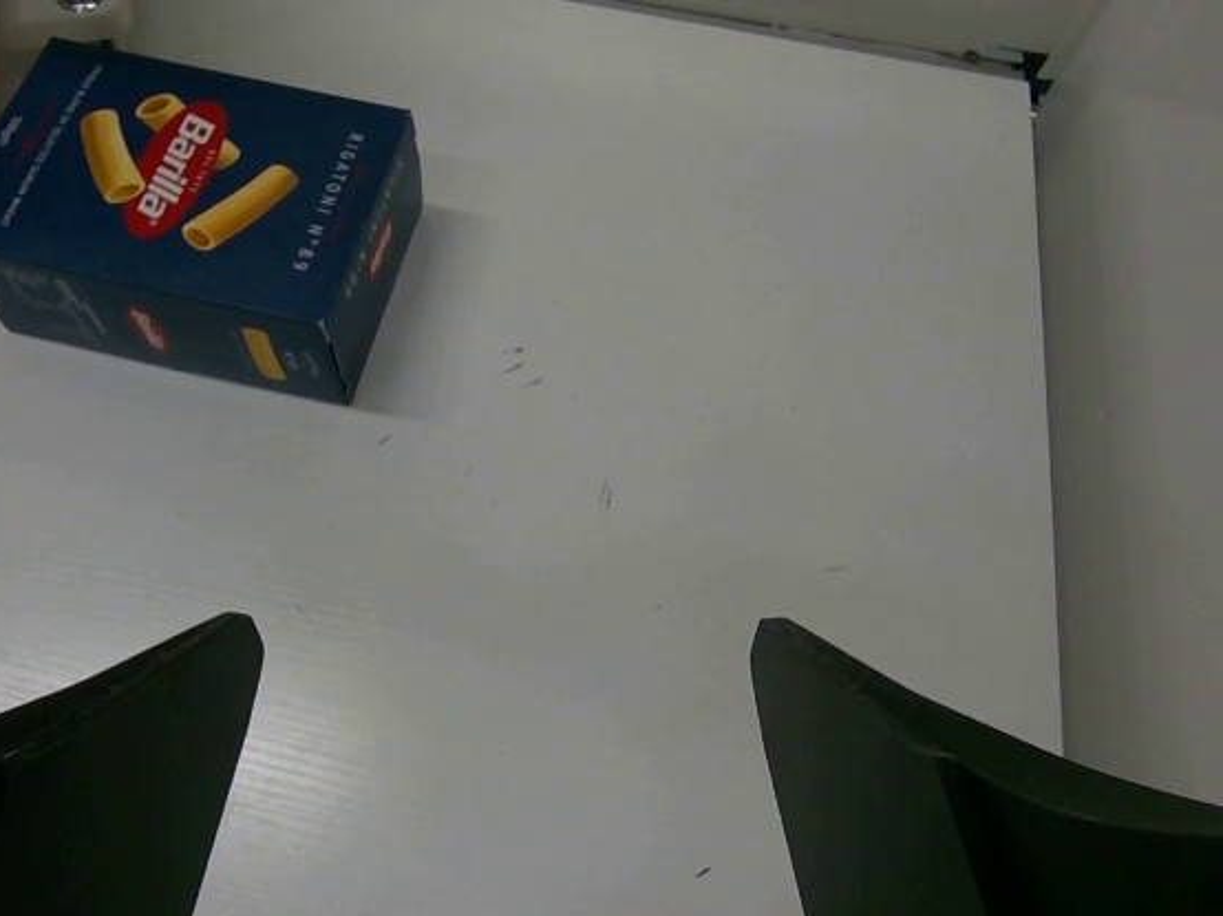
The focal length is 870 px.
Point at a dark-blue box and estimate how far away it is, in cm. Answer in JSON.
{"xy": [171, 215], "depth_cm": 40.4}
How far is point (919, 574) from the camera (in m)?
0.43
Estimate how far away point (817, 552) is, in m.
0.43
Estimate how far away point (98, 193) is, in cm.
40.7
